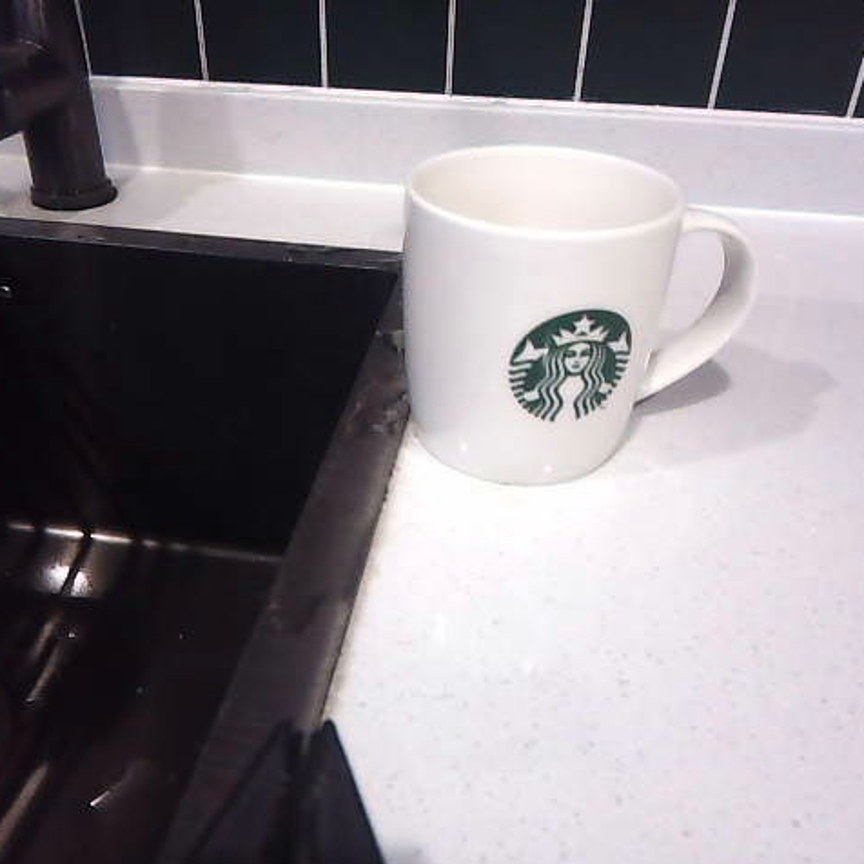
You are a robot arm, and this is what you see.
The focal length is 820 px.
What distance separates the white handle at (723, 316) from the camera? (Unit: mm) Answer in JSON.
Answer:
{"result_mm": 299}
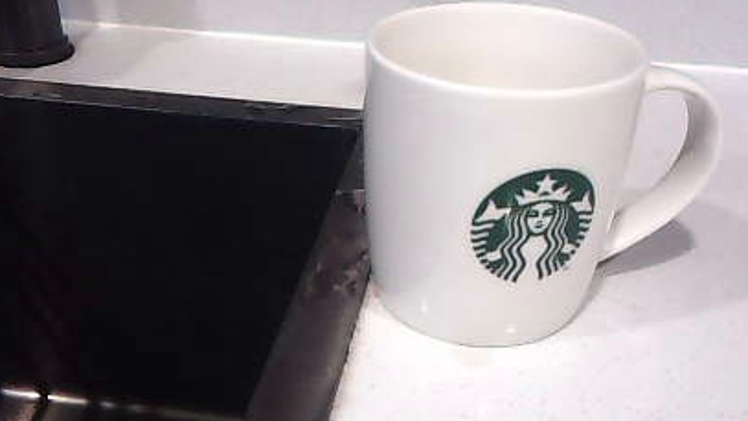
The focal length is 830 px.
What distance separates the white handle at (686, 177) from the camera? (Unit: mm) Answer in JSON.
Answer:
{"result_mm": 300}
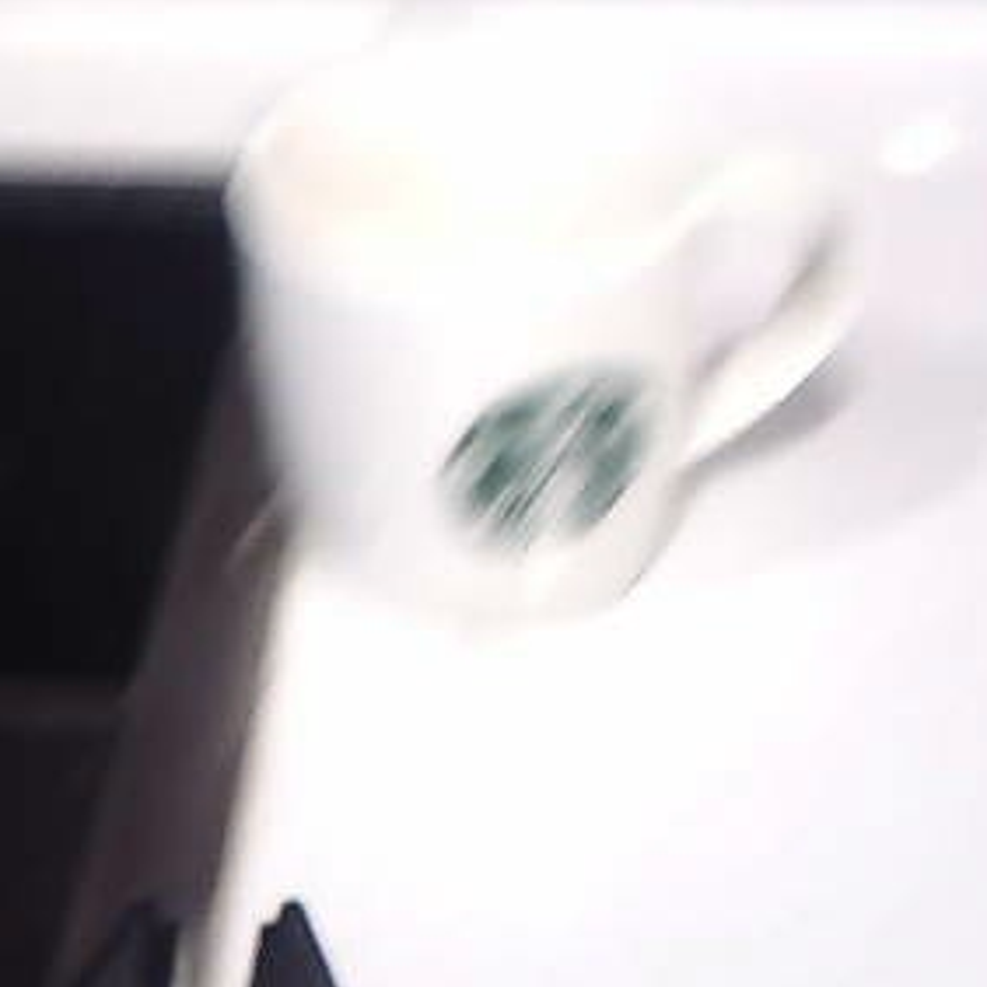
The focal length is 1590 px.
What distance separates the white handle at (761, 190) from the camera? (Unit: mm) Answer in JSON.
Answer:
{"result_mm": 311}
